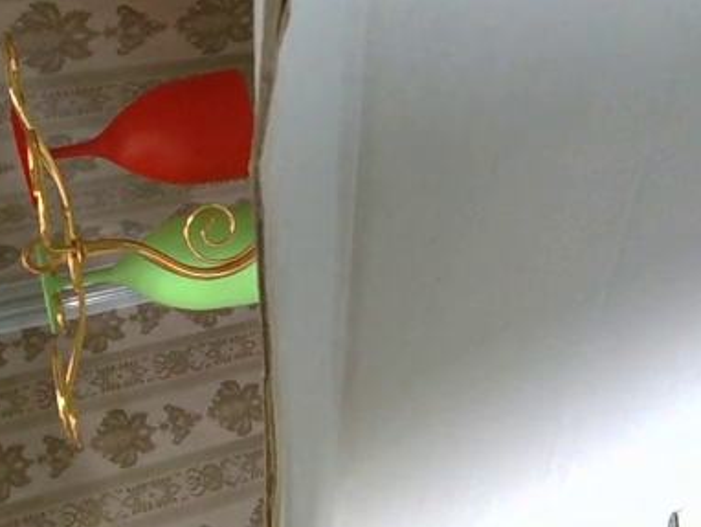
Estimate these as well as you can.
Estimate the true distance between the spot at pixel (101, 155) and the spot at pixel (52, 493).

~39 centimeters

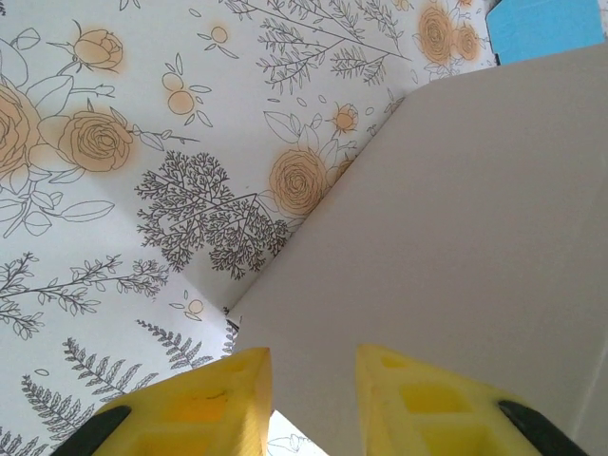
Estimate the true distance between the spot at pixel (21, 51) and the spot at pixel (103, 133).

~4 centimeters

